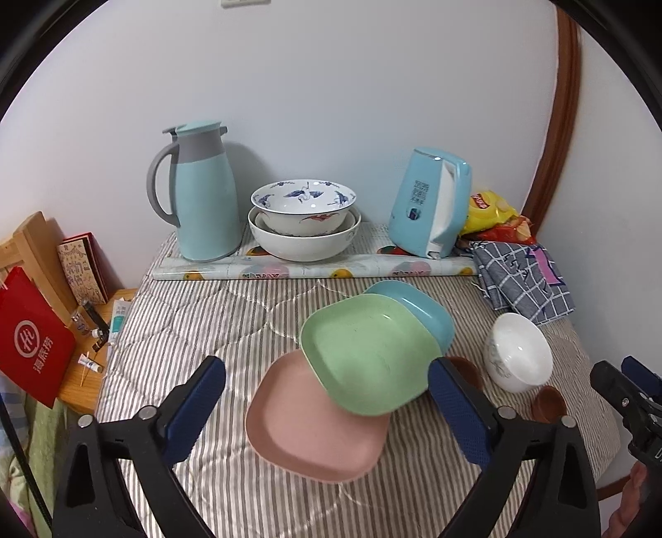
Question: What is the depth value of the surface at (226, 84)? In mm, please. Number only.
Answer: 330

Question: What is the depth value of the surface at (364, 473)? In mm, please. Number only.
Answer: 191

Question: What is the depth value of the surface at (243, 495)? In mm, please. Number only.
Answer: 182

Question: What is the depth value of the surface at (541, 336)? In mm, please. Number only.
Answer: 280

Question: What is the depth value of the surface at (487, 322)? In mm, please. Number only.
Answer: 371

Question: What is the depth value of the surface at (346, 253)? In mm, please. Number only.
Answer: 465

